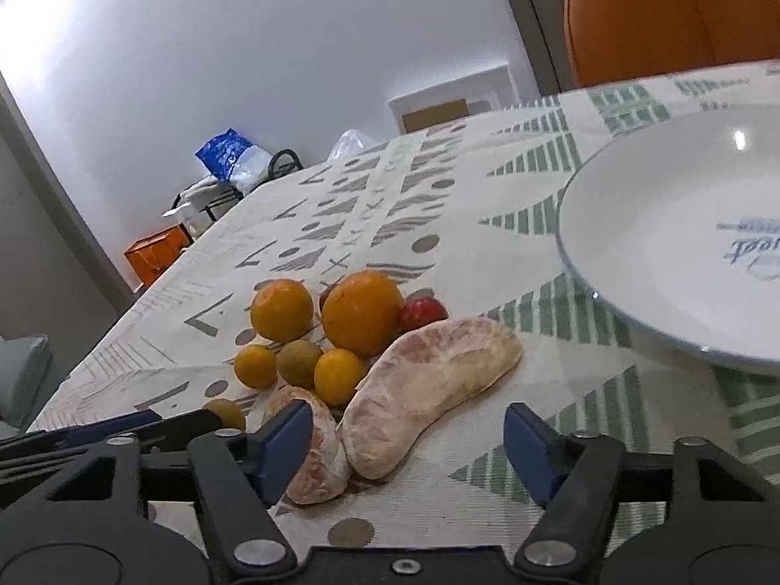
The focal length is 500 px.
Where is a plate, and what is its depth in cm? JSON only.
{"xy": [758, 238], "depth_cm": 19.8}
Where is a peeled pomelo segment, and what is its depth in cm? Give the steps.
Position in the image: (442, 364)
Endpoints: (344, 447), (493, 320)
Span in pixels = sqrt((493 - 344)**2 + (447 - 320)**2) = 196 px
Physical span ~ 8.6 cm
Distance from the camera = focal length * physical span / span in pixels = 500 * 8.6 / 196 = 21.9 cm
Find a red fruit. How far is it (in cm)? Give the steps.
Position in the image: (419, 313)
Endpoints: (400, 318), (442, 304)
Span in pixels = sqrt((442 - 400)**2 + (318 - 304)**2) = 44 px
Physical span ~ 2.1 cm
Distance from the camera = focal length * physical span / span in pixels = 500 * 2.1 / 44 = 23.9 cm
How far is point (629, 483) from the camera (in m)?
0.08
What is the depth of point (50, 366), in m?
1.32
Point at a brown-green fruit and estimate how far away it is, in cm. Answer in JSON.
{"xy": [298, 358], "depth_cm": 24.9}
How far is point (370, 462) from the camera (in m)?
0.19
